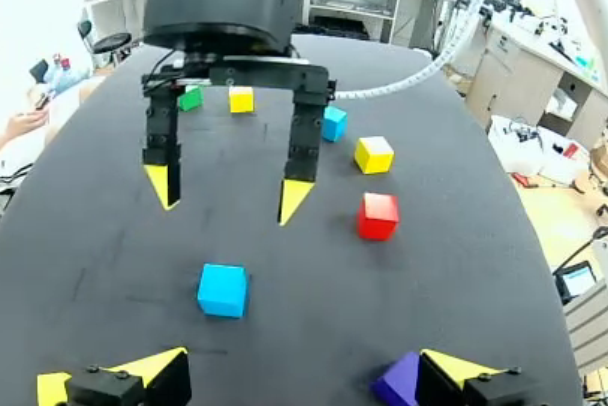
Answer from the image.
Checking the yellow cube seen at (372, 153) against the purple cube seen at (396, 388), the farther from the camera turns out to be the yellow cube.
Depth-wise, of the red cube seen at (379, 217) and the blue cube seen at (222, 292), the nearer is the blue cube.
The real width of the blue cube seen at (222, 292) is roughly 3.4 cm.
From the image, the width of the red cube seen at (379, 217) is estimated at 3.7 cm.
